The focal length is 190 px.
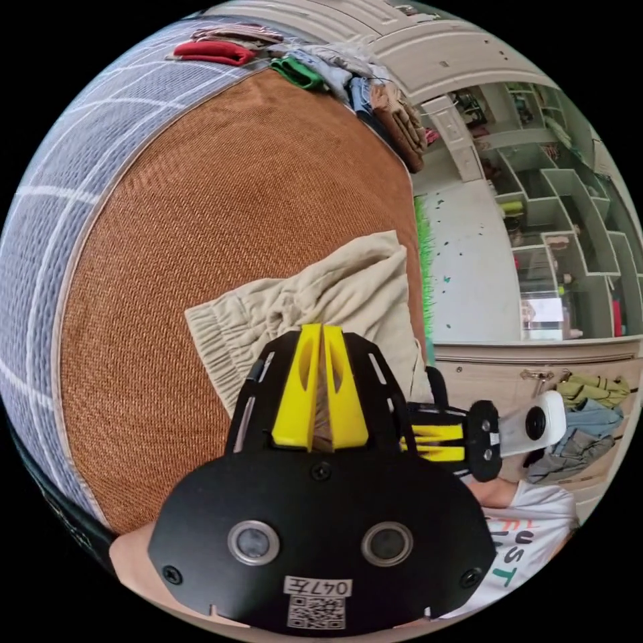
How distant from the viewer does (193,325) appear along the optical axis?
0.169m

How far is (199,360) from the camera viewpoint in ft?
0.564

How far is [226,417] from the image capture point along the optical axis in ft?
0.599

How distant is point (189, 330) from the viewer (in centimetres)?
16.8
